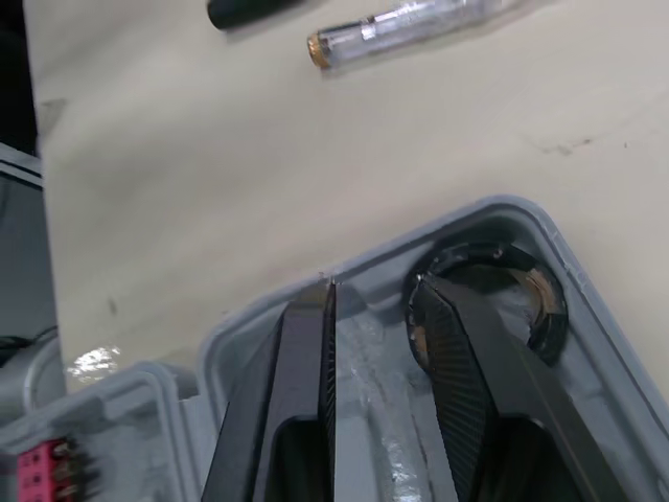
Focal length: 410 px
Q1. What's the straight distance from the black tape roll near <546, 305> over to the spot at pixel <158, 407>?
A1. 13 centimeters

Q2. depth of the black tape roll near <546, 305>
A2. 11 centimeters

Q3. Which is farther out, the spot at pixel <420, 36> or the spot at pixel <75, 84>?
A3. the spot at pixel <75, 84>

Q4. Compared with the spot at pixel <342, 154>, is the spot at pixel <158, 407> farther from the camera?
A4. no

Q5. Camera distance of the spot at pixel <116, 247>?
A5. 20 centimeters

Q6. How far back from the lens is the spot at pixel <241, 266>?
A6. 17 centimeters

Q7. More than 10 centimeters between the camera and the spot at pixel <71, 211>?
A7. yes

